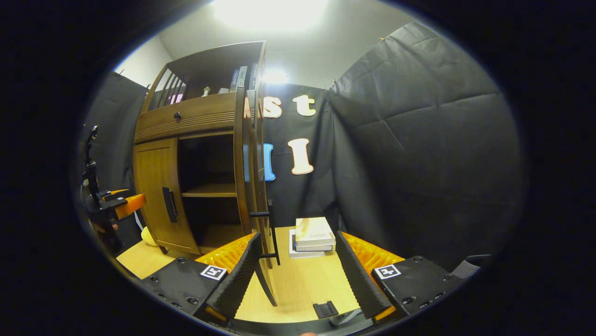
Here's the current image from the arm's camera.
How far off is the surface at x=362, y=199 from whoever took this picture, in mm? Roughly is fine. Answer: approx. 888mm
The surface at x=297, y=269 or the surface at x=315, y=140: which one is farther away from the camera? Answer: the surface at x=315, y=140
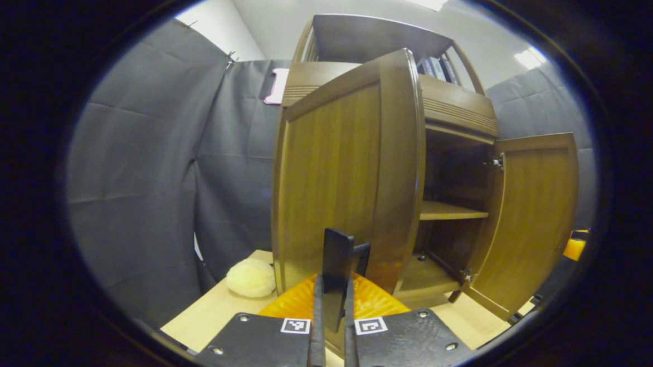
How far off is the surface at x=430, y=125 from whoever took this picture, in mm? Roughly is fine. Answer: approx. 332mm
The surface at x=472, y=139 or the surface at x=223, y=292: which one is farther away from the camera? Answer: the surface at x=223, y=292
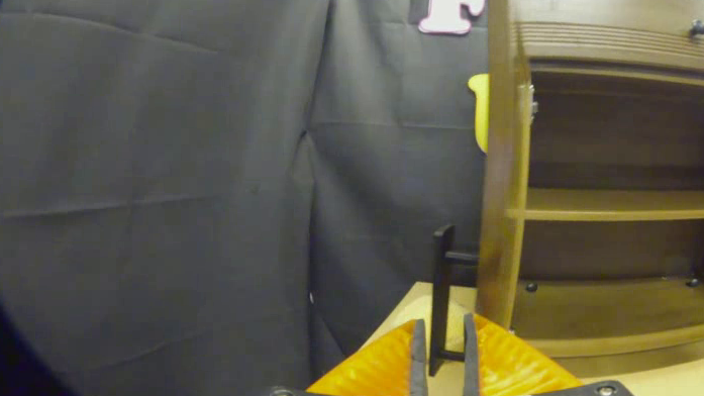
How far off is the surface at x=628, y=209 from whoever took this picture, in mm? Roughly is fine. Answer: approx. 320mm
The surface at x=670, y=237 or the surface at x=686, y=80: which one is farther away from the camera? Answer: the surface at x=670, y=237
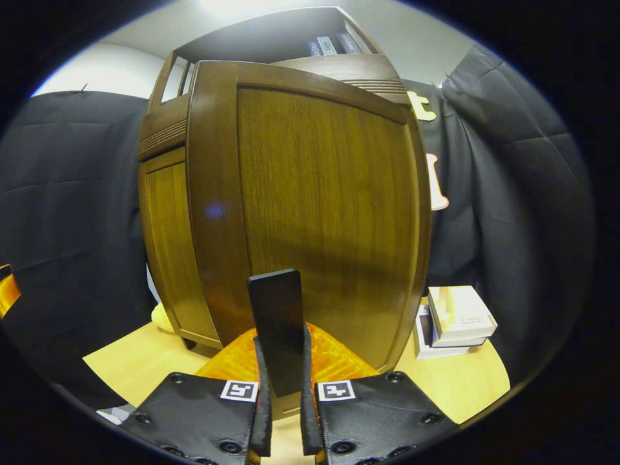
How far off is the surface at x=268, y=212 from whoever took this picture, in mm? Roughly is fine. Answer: approx. 132mm
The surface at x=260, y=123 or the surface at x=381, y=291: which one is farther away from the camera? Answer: the surface at x=381, y=291
